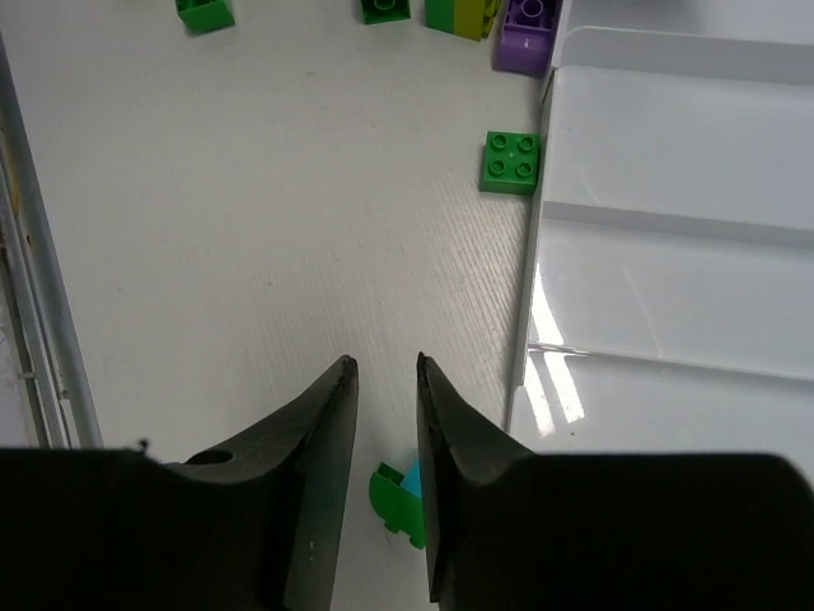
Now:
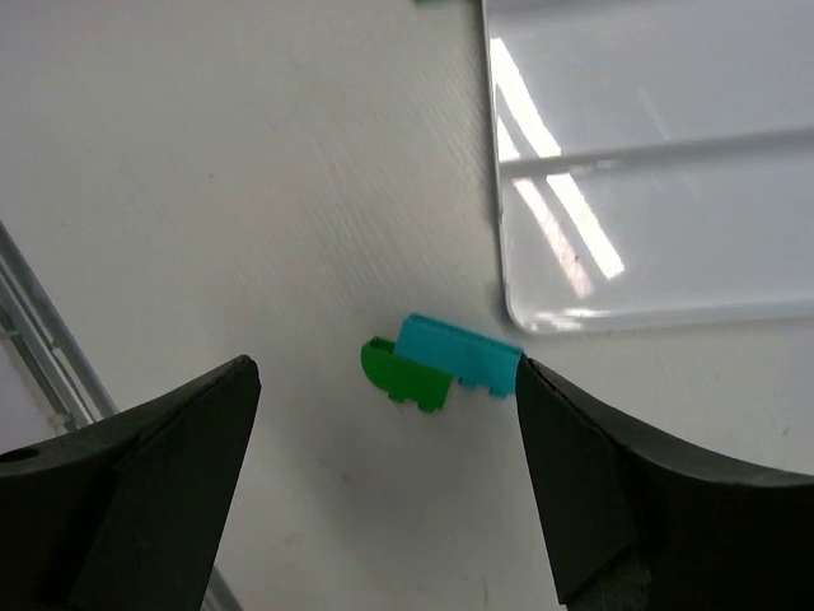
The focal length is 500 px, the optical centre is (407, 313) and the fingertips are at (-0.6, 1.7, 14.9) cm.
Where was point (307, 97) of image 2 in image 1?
[371, 241]
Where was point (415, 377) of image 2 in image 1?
[413, 512]
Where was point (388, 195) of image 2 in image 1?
[421, 339]
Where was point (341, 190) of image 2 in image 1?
[381, 324]
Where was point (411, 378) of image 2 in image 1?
[409, 512]
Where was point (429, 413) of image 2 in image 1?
[418, 548]
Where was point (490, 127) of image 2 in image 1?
[520, 307]
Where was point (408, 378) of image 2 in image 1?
[407, 512]
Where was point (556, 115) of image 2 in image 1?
[576, 311]
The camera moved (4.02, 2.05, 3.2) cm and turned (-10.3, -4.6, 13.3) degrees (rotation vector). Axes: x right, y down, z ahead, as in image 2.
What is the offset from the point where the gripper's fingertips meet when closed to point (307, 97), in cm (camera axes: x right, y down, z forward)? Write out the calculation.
Match in image 1: (371, 241)
Lens distortion: small
Corrected for the turn = (371, 241) rotated by (10.3, 4.6, -13.3) degrees = (383, 153)
Shift in x = 383 - 307 = 76 px
Pixels from centre = 383 - 407 = -24 px
Depth = (focal length * move right - pixels from centre * move ahead) / shift = (500 * 4.02 - (-24) * 3.2) / 76 = (2010 - (-76.8)) / 76 = 2086.8 / 76 = 27.5 cm
Right of the camera ~ -5.6 cm
Down from the camera ~ -12.0 cm
From the fingertips = (right, down, depth) - fingertips = (-5.6, -12.0, 27.5) - (-0.6, 1.7, 14.9) = (-5.0, -13.7, 12.6) cm
Would closing now pinch that exact spot? no
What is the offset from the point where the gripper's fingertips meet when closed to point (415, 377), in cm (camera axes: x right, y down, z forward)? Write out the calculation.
Match in image 1: (413, 512)
Lens distortion: small
Corrected for the turn = (413, 512) rotated by (10.3, 4.6, -13.3) degrees = (485, 405)
Shift in x = 485 - 415 = 70 px
Pixels from centre = 485 - 407 = 78 px
Depth = (focal length * move right - pixels from centre * move ahead) / shift = (500 * 4.02 - 78 * 3.2) / 70 = (2010 - 249.6) / 70 = 1760.4 / 70 = 25.1 cm
Right of the camera = (x - centre x) * depth / focal length = (415 - 407) * 25.1 / 500 = 0.4 cm
Down from the camera = (y - centre y) * depth / focal length = (377 - 313) * 25.1 / 500 = 3.2 cm
From the fingertips = (right, down, depth) - fingertips = (0.4, 3.2, 25.1) - (-0.6, 1.7, 14.9) = (1.0, 1.5, 10.2) cm
Would closing now pinch that exact spot? no
